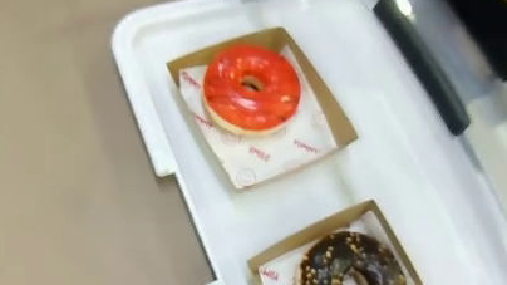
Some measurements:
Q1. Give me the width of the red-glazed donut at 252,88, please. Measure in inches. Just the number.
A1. 3.5

